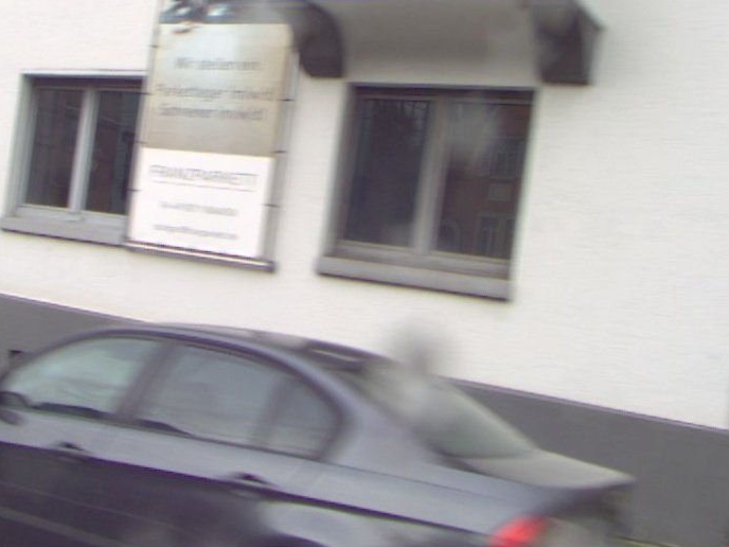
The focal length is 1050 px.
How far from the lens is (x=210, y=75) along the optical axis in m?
10.1

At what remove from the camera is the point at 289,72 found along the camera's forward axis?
9.75m

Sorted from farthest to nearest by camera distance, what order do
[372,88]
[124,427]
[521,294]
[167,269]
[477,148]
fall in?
[477,148]
[167,269]
[372,88]
[521,294]
[124,427]

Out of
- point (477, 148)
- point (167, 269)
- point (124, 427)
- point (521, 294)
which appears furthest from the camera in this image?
point (477, 148)

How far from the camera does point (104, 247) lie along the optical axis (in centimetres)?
1058

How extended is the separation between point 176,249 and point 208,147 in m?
1.03

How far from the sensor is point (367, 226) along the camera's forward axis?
13.3 meters

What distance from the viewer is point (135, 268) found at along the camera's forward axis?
10.4 m

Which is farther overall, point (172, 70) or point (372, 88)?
point (172, 70)

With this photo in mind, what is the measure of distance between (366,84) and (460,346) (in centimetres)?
242

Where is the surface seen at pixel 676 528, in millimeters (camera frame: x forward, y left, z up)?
(7943, -2229, -1786)

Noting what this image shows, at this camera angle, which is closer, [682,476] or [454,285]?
[682,476]

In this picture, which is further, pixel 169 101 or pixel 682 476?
pixel 169 101

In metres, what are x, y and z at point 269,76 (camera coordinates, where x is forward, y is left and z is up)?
(9.74, 0.91, 1.76)

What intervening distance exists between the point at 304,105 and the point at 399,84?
94 cm

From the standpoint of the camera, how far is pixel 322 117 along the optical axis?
959 cm

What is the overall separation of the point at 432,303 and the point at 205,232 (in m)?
2.40

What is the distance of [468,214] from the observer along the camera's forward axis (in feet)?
43.4

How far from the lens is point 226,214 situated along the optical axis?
9.85 meters

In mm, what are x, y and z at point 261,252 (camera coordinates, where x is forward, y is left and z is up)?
(9725, 994, 186)

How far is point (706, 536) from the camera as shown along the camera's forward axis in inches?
309

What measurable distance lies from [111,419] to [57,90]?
7.60 m

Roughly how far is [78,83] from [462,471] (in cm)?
836
